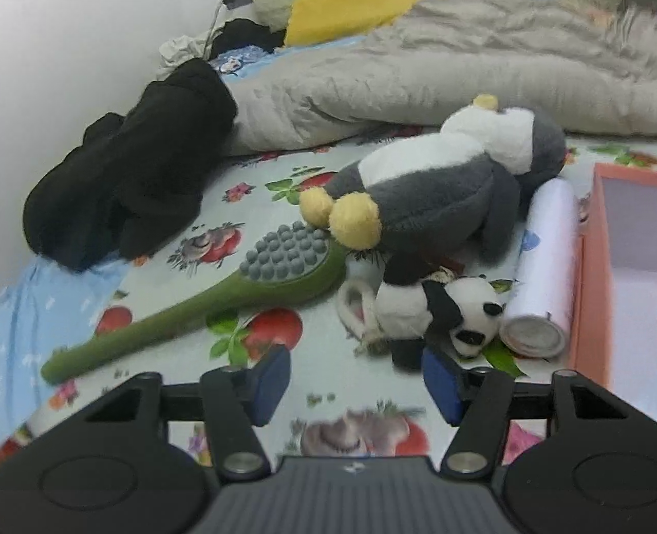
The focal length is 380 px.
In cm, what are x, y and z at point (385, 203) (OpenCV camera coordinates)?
(4.7, -5.3, 31.2)

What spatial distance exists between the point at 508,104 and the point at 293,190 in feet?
1.156

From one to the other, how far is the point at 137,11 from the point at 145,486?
2066mm

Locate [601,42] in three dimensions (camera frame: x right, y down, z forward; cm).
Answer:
(57.9, -48.9, 55.9)

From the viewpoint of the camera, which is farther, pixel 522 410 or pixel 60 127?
pixel 60 127

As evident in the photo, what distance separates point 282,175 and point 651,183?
1.711 feet

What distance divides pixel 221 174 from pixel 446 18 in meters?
0.691

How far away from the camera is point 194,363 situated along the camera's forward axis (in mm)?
381

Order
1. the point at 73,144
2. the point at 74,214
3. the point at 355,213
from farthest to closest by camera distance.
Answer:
1. the point at 73,144
2. the point at 74,214
3. the point at 355,213

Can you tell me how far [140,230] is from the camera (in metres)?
0.536

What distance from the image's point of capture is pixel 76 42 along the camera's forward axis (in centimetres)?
112.3

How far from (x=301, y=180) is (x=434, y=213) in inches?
12.35

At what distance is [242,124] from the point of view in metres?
0.679

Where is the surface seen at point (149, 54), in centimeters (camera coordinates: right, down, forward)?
(-90.9, -104.4, 153.8)

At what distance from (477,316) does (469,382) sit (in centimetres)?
19.4

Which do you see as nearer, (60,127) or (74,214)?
(74,214)

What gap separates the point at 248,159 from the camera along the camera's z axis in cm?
69.9

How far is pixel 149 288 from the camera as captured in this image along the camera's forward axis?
497 millimetres

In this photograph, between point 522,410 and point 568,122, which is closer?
point 522,410

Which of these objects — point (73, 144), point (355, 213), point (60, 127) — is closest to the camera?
point (355, 213)

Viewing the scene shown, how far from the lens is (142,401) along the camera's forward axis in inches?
3.24

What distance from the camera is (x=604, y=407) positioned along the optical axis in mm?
69

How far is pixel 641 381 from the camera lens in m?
0.226
